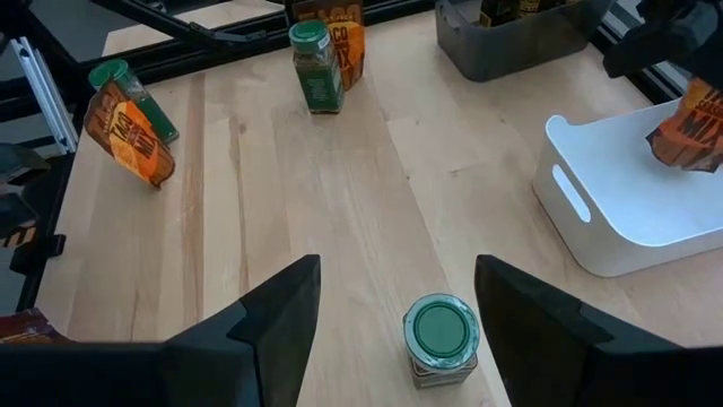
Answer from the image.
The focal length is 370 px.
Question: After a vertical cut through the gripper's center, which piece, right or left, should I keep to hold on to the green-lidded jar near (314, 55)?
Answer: left

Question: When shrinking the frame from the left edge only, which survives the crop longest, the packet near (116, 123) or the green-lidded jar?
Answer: the green-lidded jar

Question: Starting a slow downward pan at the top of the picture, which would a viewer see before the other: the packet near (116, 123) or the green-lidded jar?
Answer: the green-lidded jar

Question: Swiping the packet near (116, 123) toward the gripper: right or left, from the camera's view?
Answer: right

